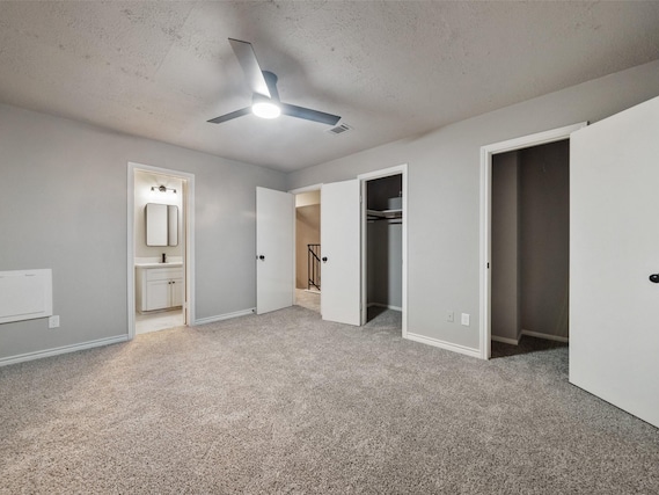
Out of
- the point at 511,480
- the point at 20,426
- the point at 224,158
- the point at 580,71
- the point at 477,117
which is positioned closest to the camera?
the point at 511,480

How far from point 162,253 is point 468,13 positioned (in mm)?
5344

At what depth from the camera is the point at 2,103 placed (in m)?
2.51

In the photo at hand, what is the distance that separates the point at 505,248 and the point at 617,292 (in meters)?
1.43

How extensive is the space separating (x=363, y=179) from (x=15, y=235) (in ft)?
12.6

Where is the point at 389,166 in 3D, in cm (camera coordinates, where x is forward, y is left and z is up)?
(363, -78, 106)

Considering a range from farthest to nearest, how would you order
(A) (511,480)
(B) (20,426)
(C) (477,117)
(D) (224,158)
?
1. (D) (224,158)
2. (C) (477,117)
3. (B) (20,426)
4. (A) (511,480)

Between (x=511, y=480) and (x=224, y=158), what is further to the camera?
(x=224, y=158)

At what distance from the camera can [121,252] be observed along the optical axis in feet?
10.6

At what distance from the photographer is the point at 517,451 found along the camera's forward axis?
154cm

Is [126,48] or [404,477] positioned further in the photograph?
[126,48]

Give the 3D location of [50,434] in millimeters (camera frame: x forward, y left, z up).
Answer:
(1617, 1671, -1113)

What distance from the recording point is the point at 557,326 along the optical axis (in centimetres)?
337

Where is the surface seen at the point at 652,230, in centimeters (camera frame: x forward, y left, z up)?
(178, -201, 11)

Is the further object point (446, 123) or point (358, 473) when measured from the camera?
point (446, 123)

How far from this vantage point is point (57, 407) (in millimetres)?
1888

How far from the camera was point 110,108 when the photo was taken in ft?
8.58

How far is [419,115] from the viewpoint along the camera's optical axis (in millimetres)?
2849

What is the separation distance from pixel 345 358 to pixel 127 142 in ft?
11.6

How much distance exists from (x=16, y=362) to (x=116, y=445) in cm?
209

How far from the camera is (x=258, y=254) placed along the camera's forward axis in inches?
180

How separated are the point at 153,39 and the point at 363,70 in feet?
4.66

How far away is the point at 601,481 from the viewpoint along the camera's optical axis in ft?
4.46
